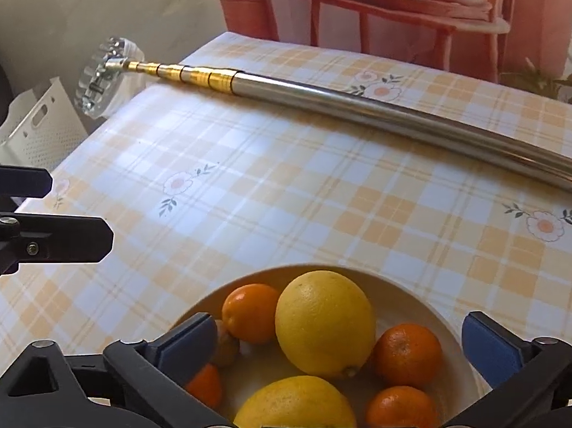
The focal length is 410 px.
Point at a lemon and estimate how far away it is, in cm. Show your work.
Location: (324, 321)
Edge pixels: (275, 324), (375, 324)
Size in pixels = 375 - 275 = 100 px
Physical size ~ 5.2 cm
Distance = focal length * physical size / size in pixels = 410 * 5.2 / 100 = 21.3 cm
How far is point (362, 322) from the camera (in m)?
0.205
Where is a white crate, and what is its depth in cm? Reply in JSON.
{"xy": [41, 136], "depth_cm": 94.4}
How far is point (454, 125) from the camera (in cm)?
33.6
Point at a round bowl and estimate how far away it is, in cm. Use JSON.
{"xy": [260, 365], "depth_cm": 24.1}
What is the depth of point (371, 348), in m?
0.211
